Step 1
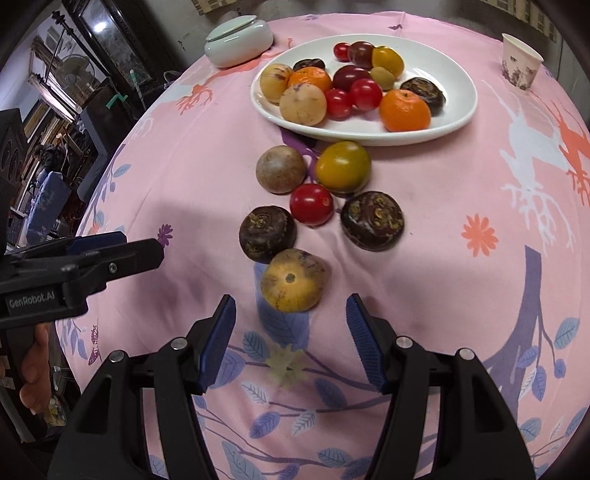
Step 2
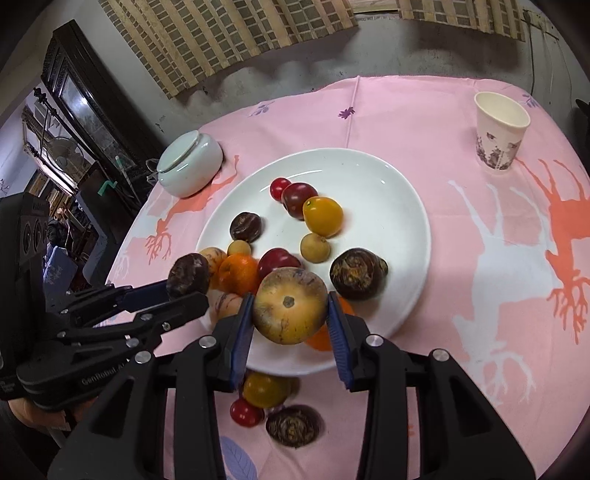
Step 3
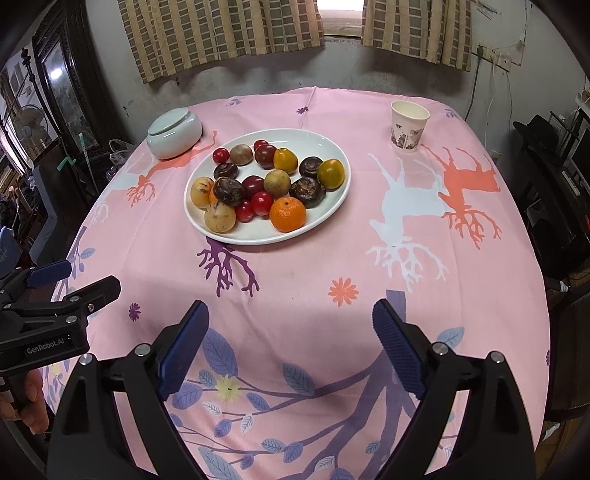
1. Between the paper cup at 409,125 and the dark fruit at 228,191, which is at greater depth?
The paper cup
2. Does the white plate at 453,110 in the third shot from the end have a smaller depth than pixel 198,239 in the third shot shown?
Yes
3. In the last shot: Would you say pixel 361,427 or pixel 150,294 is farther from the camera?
Pixel 150,294
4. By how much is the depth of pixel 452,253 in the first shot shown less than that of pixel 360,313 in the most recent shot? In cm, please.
10.1 centimetres
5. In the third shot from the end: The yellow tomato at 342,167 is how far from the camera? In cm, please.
14.3 centimetres
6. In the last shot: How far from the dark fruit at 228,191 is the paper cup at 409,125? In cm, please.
30.6 centimetres
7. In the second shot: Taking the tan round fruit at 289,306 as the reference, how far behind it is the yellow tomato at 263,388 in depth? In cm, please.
4.8 centimetres
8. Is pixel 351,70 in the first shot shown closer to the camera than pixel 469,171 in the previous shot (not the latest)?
Yes
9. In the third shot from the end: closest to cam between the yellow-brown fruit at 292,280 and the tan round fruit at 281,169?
The yellow-brown fruit
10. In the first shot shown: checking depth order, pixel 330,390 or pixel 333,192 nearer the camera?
Pixel 330,390
